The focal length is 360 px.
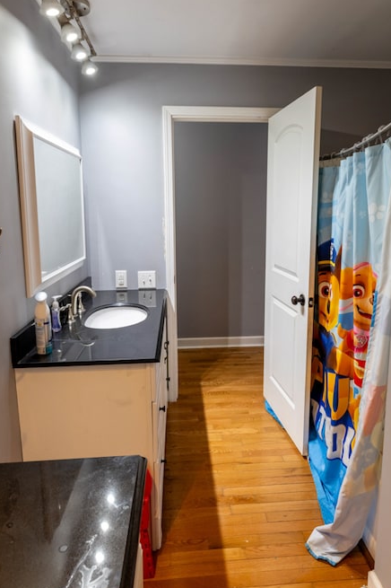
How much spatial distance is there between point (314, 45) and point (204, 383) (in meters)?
2.57

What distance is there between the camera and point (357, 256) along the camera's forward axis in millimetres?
1605

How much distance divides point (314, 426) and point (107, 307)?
143 cm

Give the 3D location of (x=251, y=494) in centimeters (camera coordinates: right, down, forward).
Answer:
(29, 100, 195)

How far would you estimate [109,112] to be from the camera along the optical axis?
2307 millimetres

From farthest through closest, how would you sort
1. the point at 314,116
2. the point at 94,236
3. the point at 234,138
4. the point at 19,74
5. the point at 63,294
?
the point at 234,138 > the point at 94,236 > the point at 63,294 > the point at 314,116 > the point at 19,74

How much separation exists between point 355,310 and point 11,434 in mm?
1523

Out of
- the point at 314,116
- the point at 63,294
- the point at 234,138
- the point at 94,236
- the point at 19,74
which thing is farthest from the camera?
the point at 234,138

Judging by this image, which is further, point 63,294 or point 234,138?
point 234,138

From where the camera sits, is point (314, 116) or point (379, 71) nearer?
point (314, 116)

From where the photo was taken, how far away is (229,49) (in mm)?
2114

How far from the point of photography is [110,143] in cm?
235

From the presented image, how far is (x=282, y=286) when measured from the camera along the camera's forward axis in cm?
229

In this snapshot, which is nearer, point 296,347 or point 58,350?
point 58,350

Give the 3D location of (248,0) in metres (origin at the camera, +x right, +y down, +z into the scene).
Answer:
(0.26, -1.42, 1.58)

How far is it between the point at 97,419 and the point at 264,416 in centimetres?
141

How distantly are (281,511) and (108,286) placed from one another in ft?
5.50

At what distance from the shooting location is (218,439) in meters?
2.36

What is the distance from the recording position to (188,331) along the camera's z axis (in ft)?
12.4

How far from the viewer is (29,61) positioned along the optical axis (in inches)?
59.1

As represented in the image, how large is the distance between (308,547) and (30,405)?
132 cm

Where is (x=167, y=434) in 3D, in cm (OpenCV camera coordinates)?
(-17, 88, 243)

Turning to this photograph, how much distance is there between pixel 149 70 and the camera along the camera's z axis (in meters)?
2.26
